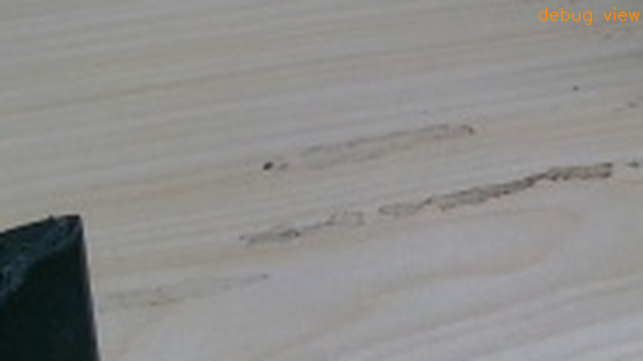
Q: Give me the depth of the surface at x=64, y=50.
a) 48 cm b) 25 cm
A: b) 25 cm
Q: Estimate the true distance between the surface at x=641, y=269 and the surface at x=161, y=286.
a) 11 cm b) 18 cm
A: a) 11 cm
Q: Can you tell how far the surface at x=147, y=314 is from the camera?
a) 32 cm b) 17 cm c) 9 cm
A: b) 17 cm
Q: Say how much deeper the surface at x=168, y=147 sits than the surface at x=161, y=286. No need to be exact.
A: 4 cm.
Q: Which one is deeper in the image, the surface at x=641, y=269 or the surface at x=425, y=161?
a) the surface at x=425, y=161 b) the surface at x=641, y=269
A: a) the surface at x=425, y=161
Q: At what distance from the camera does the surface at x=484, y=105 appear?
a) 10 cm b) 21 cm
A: b) 21 cm
